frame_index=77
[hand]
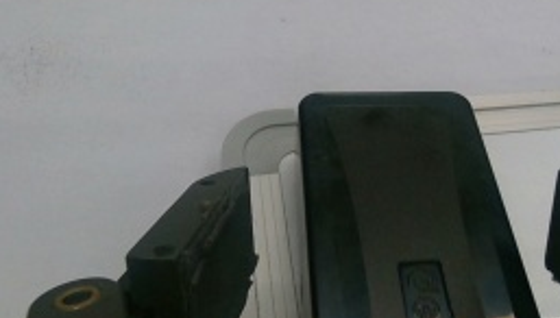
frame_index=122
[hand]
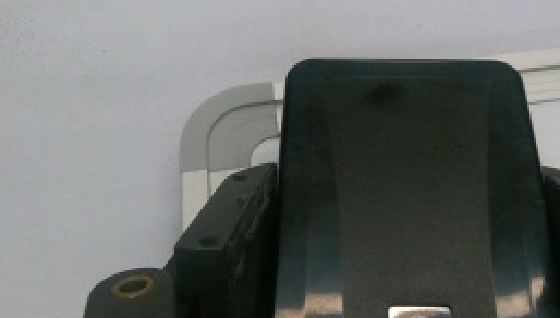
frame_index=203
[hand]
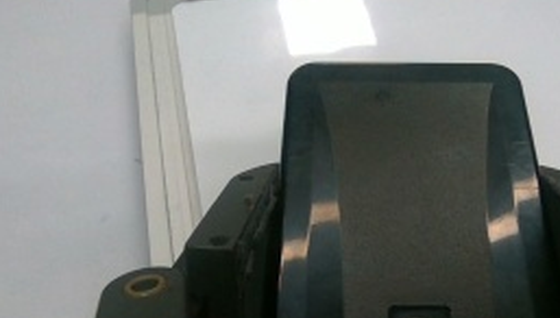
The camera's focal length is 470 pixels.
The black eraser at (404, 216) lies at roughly 8 centimetres from the camera.
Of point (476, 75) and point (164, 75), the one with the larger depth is point (164, 75).
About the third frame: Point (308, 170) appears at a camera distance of 9 centimetres.
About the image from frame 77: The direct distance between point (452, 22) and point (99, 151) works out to 16 centimetres.
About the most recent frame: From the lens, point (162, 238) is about 16 centimetres away.
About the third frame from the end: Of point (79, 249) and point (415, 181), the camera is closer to point (415, 181).
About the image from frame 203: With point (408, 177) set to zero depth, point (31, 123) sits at 12 centimetres.
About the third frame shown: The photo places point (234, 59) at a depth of 21 centimetres.
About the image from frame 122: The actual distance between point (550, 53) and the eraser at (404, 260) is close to 9 centimetres.
